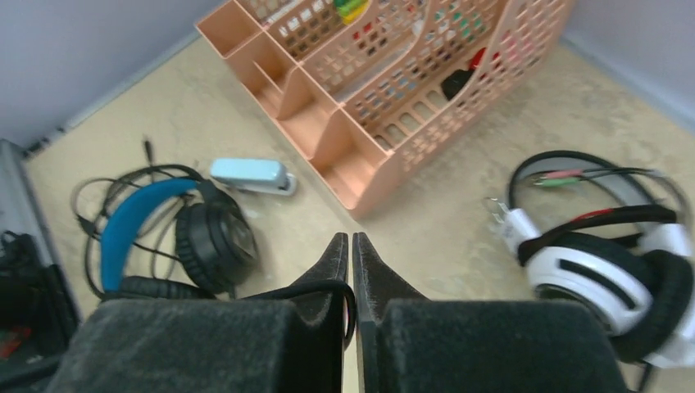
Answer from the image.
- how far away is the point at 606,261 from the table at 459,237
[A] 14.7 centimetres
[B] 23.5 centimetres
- A
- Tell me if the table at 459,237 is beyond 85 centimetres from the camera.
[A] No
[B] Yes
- A
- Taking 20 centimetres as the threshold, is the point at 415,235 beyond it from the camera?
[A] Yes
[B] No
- A
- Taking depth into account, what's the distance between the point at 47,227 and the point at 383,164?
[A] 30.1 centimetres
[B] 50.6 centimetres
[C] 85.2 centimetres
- B
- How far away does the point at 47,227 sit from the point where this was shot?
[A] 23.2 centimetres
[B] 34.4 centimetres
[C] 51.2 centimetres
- C
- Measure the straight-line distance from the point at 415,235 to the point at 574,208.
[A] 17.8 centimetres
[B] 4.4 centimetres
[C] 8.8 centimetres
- A
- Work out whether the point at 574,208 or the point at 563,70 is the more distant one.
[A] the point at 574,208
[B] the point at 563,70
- B
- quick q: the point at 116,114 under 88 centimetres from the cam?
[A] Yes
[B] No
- A
